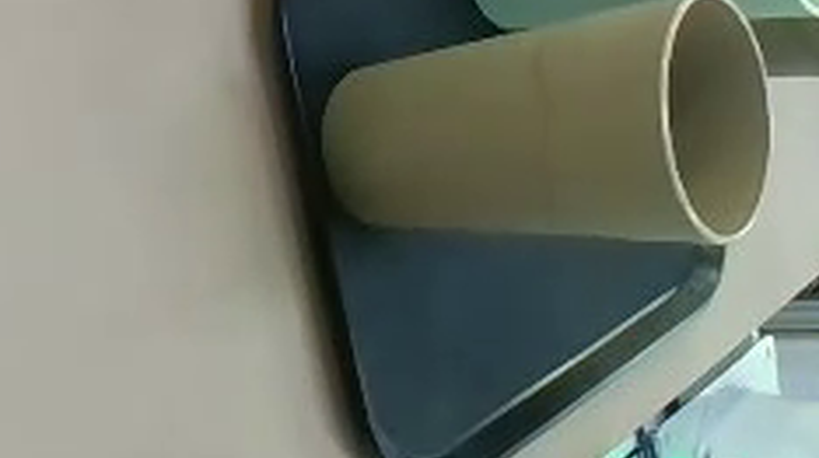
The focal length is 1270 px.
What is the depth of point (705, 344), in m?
0.757
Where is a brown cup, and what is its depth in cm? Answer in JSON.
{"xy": [617, 124], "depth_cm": 39.9}
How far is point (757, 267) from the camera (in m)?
0.821
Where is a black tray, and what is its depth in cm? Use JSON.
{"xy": [470, 333], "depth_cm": 57.2}
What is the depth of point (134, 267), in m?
0.429
